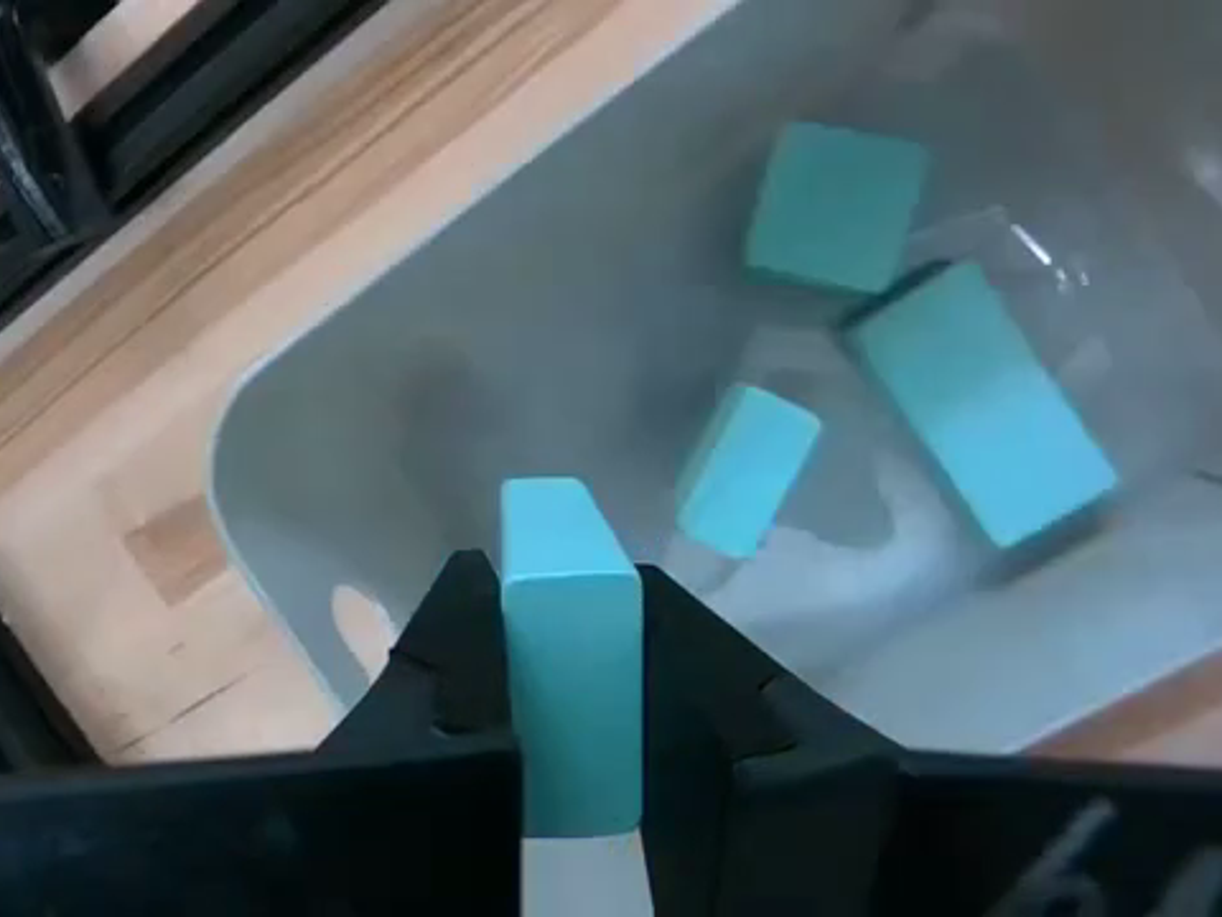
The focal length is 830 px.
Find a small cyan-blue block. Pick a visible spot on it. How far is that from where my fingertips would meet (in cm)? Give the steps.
Where the fingertips would meet: pixel (593, 609), depth ≈ 11.0 cm
Small cyan-blue block: pixel (752, 449), depth ≈ 14.7 cm
Ahead = object depth − fingertip depth = 14.7 − 11.0 = 3.7 cm
Right of the fingertips ≈ 3.2 cm
Down from the fingertips ≈ -2.2 cm
Total distance = √(ahead² + right² + down²) = √(3.7² + 3.2² + (-2.2)²) = 5.4 cm
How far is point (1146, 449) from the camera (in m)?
0.189
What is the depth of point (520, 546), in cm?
9.2
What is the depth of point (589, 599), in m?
0.081
